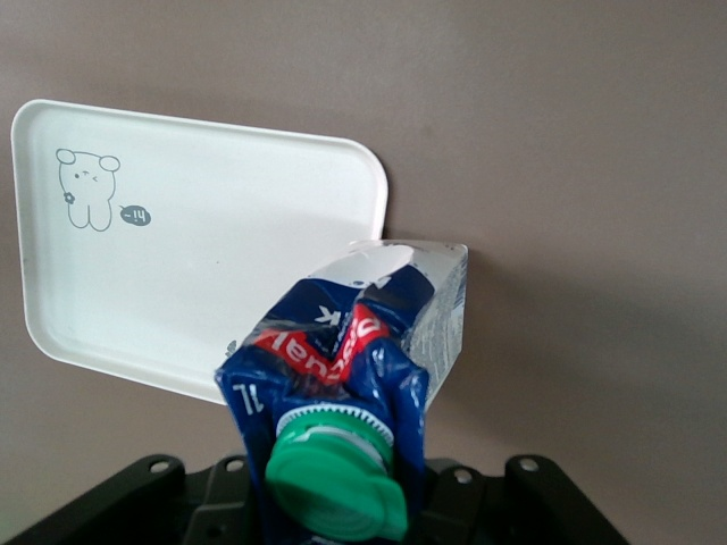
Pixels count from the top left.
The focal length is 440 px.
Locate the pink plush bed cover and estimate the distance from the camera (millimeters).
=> Not in frame
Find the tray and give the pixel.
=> x=227, y=260
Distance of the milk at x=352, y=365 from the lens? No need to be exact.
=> Around 104 mm
